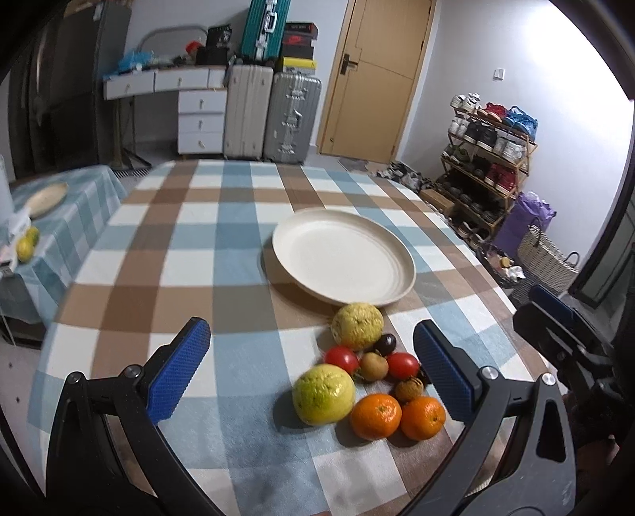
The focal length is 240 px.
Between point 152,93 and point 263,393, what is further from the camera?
point 152,93

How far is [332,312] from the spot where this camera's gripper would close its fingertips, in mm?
188

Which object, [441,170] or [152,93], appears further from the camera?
[441,170]

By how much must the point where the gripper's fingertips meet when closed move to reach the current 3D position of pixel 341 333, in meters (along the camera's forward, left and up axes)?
(0.114, -0.033, -0.054)

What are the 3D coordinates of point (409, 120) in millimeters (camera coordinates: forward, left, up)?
(2807, -1340, 1741)

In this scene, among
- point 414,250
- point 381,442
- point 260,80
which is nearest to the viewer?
point 381,442

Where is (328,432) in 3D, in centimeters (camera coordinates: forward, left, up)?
(18.7, -1.7, -17.7)

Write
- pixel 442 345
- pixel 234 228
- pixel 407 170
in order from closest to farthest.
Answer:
1. pixel 442 345
2. pixel 234 228
3. pixel 407 170

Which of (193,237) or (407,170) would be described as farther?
(407,170)

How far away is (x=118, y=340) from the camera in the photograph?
7.93 inches

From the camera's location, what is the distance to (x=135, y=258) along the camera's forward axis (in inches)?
11.91

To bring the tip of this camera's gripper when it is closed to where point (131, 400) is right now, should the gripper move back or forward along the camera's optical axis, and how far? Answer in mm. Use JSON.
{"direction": "back", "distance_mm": 82}

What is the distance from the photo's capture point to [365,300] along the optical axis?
33.4 centimetres

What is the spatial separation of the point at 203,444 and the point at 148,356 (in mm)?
111

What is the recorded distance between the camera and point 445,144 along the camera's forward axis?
7.551 feet

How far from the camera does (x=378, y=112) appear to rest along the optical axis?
8.643 ft

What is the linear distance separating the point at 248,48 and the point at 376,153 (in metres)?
2.16

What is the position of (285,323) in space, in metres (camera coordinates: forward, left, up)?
(0.284, 0.030, -0.089)

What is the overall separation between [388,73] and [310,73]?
1273 mm

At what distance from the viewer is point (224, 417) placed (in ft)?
0.59

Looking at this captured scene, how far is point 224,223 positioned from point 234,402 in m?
0.30

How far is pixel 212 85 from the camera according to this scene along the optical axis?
4.762 feet

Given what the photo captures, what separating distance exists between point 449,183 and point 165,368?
7.700 ft

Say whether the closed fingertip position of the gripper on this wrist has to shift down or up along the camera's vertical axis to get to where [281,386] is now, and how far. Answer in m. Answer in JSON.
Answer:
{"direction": "down", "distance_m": 0.105}

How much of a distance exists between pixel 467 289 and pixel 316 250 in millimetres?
306

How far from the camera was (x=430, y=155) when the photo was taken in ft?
8.39

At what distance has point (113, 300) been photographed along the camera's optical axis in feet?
0.78
